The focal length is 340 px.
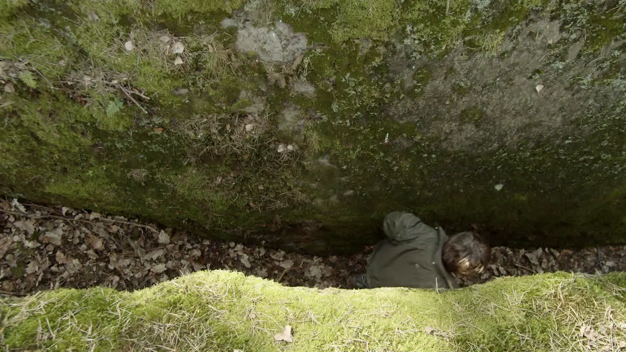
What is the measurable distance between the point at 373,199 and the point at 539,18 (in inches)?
105

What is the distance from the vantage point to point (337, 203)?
4.61 meters

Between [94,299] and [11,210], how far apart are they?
2.77 meters

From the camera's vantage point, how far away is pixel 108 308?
7.95 ft

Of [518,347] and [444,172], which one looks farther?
[444,172]

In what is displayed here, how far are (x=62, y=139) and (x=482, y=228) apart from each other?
225 inches

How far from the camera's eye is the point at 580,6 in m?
3.22

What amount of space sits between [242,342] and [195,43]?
2.78 m

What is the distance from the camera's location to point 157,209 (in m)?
4.48

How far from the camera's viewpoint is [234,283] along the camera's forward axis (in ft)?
8.93

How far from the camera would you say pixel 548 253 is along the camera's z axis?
5523mm

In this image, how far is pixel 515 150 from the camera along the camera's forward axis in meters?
4.22

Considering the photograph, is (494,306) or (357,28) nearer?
(494,306)

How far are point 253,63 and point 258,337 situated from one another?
2.59 meters

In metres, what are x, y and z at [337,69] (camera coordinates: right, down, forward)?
(0.26, -1.12, 3.56)

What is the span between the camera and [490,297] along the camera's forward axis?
113 inches

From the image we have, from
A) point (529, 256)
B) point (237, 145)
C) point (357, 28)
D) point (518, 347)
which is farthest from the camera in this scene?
point (529, 256)

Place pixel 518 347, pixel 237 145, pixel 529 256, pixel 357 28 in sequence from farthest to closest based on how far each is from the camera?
1. pixel 529 256
2. pixel 237 145
3. pixel 357 28
4. pixel 518 347

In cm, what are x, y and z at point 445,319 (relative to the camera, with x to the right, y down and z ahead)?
(107, 116, 274)

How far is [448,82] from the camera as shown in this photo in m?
3.64

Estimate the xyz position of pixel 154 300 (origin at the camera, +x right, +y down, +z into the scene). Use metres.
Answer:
(-1.18, 0.93, 2.52)

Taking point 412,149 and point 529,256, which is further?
point 529,256

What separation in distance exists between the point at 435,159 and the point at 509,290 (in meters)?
1.83
